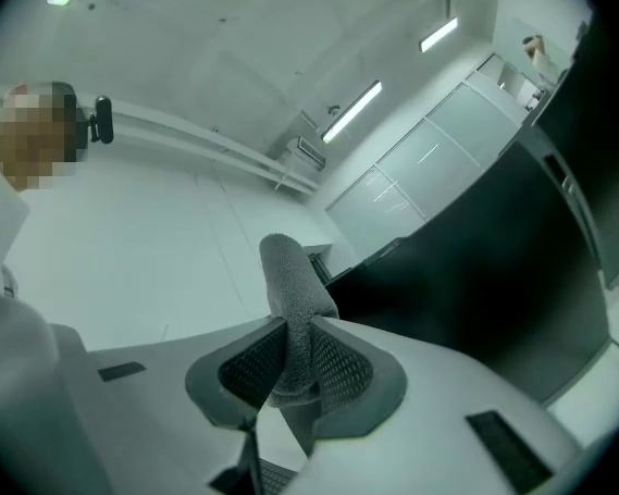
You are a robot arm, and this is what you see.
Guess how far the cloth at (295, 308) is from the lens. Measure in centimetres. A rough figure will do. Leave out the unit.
11
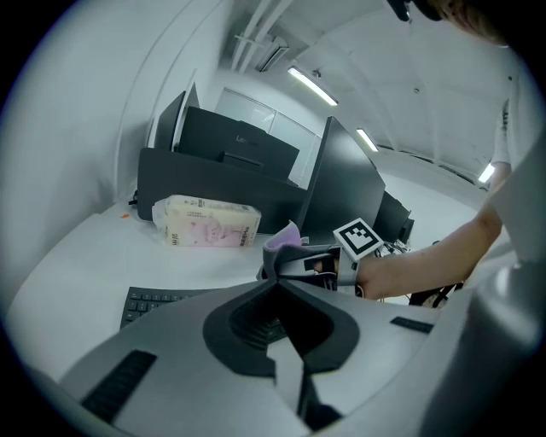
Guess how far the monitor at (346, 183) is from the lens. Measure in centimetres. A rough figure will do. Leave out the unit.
32
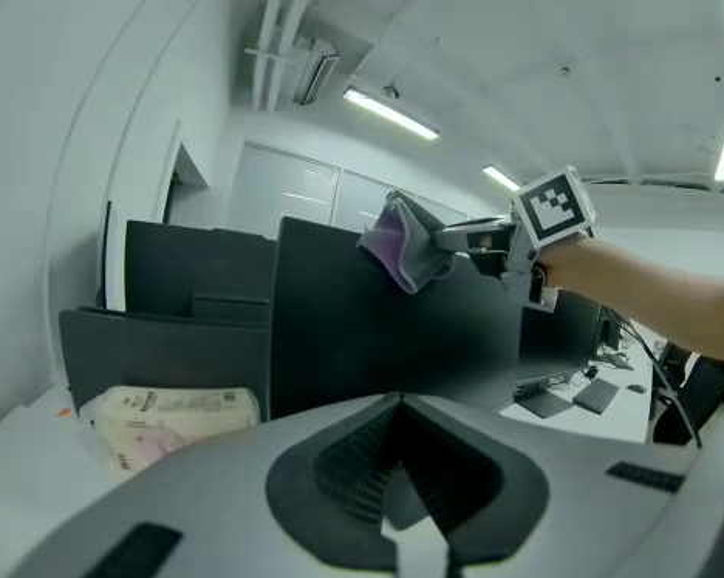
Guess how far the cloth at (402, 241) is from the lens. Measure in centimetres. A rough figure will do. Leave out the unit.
27
